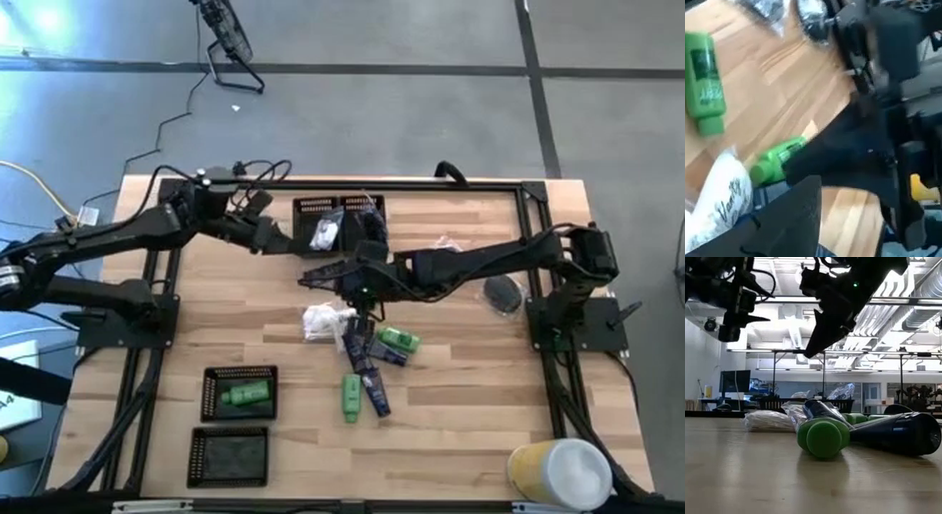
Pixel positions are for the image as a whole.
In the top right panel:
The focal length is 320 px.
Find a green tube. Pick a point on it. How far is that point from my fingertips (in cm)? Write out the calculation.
Where the fingertips would meet: pixel (880, 195), depth ≈ 11.0 cm
Green tube: pixel (700, 78), depth ≈ 30.5 cm
Ahead = object depth - fingertip depth = 30.5 - 11.0 = 19.5 cm
Right of the fingertips ≈ -15.6 cm
Down from the fingertips ≈ -7.8 cm
Total distance = sqrt(ahead^2 + right^2 + down^2) = sqrt(19.5^2 + (-15.6)^2 + (-7.8)^2) = 26.2 cm
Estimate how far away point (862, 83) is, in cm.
70.6
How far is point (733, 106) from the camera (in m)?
0.370
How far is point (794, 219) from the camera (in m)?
0.073
